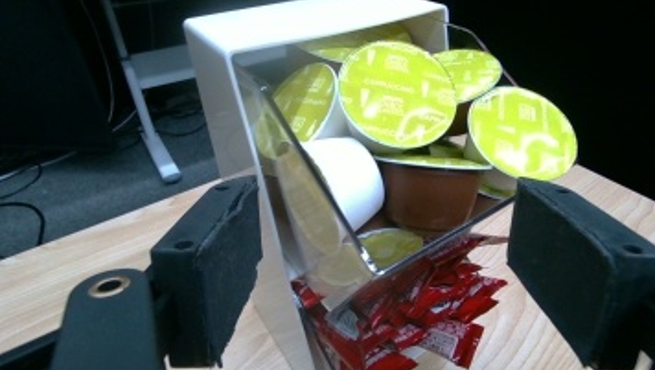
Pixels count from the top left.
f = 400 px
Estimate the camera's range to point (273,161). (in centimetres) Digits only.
19.7
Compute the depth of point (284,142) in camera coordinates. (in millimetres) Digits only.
167
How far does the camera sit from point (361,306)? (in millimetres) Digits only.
222
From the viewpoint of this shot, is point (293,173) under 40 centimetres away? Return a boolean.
True
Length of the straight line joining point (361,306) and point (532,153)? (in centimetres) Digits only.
11.9
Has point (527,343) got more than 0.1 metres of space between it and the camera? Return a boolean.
True
